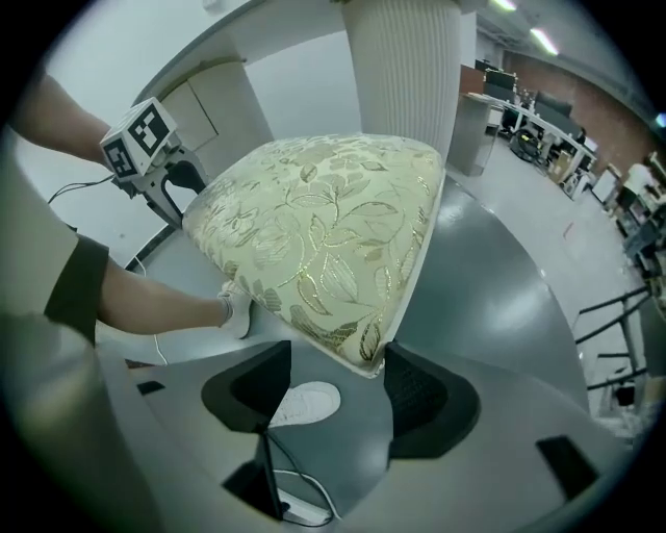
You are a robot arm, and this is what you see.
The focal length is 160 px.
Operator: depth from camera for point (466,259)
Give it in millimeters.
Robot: ~475 mm
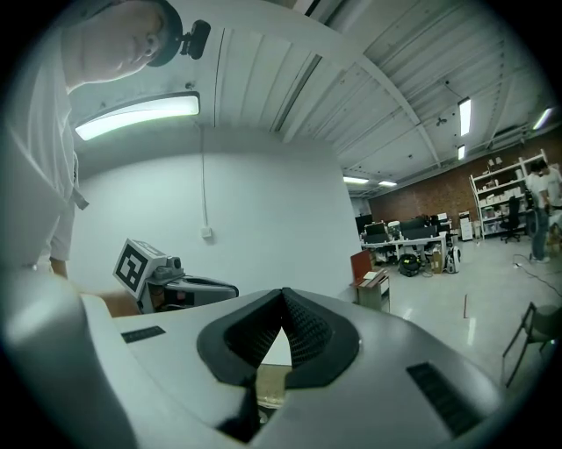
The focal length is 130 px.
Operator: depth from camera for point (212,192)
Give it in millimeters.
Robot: ~1134 mm
